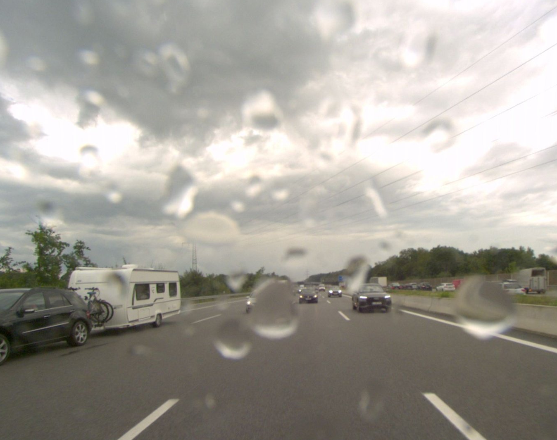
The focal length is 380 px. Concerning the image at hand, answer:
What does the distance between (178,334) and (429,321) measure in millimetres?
10249

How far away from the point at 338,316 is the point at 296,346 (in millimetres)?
9509

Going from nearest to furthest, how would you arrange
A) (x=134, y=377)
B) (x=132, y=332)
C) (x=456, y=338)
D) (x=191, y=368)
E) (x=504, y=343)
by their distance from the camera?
(x=134, y=377) < (x=191, y=368) < (x=504, y=343) < (x=456, y=338) < (x=132, y=332)

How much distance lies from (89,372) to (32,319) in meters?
2.72

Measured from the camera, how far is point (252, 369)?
7383 mm

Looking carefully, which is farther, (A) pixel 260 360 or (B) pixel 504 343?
(B) pixel 504 343

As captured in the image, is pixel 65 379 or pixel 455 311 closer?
pixel 65 379

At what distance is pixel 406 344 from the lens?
31.3 feet

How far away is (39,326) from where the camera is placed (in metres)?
9.69

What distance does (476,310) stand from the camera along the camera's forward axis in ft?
45.9

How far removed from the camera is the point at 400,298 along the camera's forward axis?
26830 millimetres

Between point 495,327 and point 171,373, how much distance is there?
1073 cm

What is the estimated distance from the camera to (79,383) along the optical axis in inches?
271

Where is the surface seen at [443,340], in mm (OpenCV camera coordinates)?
(4720, 3389, 9931)

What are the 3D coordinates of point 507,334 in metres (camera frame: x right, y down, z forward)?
(7.05, 3.46, 10.56)

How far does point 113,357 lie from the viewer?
374 inches

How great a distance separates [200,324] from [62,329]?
7590 millimetres

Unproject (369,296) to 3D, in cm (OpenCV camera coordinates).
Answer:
(578, 479, 2285)

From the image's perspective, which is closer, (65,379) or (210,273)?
(65,379)

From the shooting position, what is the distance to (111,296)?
45.5ft

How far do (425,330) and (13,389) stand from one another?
1139cm

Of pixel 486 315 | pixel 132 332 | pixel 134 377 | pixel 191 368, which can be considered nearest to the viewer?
pixel 134 377

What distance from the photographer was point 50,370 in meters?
8.24
